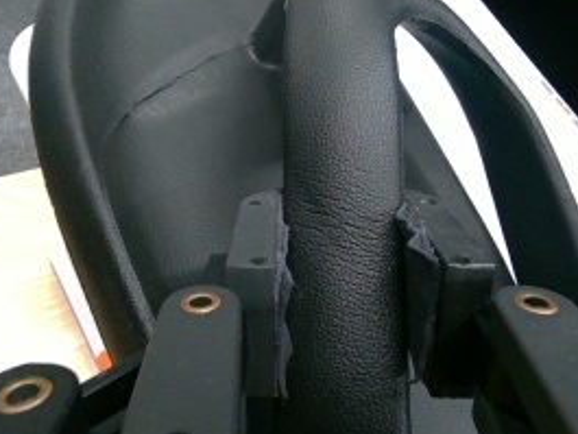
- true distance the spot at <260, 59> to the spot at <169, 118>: 4.6 cm
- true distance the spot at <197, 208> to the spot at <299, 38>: 5.0 cm
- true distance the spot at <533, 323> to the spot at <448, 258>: 1.6 cm
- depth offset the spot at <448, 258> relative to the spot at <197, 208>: -4.8 cm
